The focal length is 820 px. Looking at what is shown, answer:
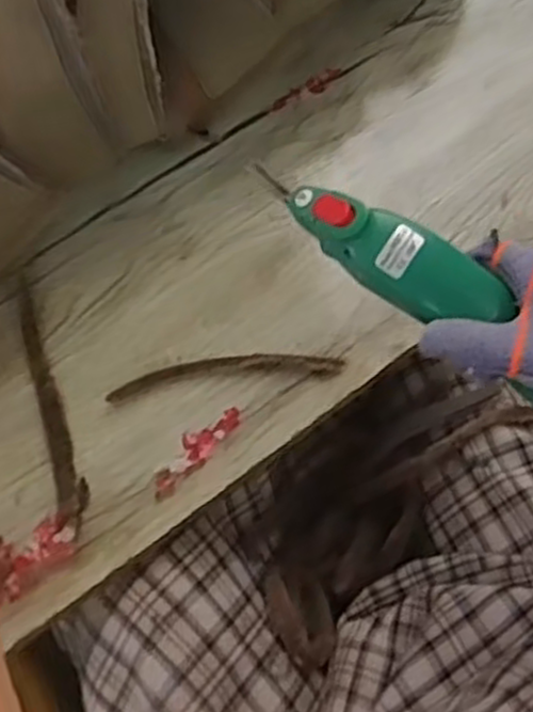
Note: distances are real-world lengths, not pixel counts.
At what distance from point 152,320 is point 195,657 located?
0.204 m

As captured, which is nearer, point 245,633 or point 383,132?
point 245,633

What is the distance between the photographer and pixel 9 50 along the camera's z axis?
47.2cm

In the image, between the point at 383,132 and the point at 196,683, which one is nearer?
the point at 196,683

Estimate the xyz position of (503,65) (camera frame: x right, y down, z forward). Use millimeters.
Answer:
(191, -235, 619)

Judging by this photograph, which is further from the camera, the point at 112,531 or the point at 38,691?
the point at 38,691

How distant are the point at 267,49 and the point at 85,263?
0.630 feet

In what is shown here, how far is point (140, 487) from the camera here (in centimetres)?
53.1

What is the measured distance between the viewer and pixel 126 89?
486 mm

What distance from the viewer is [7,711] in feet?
1.364

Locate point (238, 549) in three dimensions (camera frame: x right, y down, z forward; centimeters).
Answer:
(-1.4, 12.0, 56.5)

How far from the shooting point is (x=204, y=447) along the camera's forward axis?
534 mm

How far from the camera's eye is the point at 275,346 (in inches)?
21.79

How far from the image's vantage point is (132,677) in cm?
51.0

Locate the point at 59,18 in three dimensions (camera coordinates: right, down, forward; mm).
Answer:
(-116, -191, 464)

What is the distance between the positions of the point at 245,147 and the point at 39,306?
0.182 metres

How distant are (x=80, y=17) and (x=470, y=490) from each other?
38.6 cm

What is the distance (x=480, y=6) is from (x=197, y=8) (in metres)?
0.281

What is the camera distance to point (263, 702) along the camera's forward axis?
51.5 cm

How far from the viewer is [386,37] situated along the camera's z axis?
25.19 inches

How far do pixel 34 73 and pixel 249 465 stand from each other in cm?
26.1
